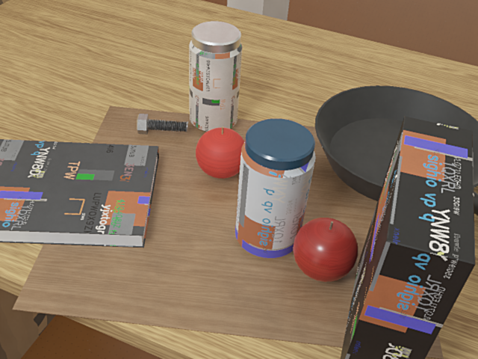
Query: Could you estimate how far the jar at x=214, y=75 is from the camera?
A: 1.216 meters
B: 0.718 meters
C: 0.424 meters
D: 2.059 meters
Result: B
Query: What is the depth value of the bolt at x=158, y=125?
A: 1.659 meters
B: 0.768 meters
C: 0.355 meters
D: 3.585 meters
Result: B
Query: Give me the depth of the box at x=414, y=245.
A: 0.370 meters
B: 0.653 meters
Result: A
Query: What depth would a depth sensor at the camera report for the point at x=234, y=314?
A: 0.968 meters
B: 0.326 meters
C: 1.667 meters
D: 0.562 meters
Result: D
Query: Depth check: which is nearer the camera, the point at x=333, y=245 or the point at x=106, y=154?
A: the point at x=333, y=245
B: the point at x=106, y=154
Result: A
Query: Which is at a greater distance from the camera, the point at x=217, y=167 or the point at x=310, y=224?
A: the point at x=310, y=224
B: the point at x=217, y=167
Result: B
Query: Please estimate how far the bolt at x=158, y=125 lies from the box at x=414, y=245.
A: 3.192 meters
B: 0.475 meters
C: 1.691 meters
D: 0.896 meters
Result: B
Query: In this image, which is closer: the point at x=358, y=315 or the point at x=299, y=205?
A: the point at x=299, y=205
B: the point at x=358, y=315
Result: B
